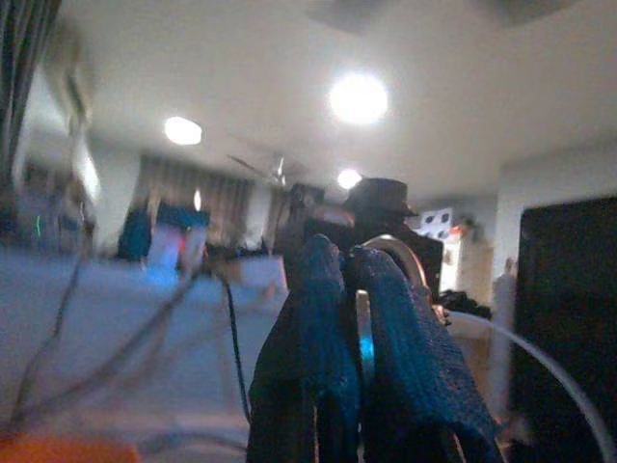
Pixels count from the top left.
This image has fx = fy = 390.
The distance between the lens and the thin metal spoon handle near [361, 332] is 6.5 cm.
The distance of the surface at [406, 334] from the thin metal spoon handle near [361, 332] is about 0.8 cm.
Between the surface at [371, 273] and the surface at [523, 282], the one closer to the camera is the surface at [371, 273].
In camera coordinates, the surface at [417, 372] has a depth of 6.0 cm.
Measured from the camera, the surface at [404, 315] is 6.8 cm away.
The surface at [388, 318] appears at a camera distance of 6.8 cm.
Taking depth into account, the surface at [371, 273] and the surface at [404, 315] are 1.3 cm apart.
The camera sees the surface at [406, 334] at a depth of 6.5 cm.
